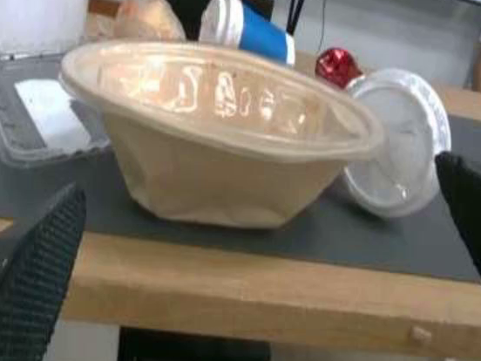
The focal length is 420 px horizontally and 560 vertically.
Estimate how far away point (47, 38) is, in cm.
44.8
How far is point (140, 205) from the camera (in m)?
0.259
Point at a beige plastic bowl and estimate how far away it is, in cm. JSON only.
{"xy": [226, 137], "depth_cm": 19.8}
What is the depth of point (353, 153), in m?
0.221
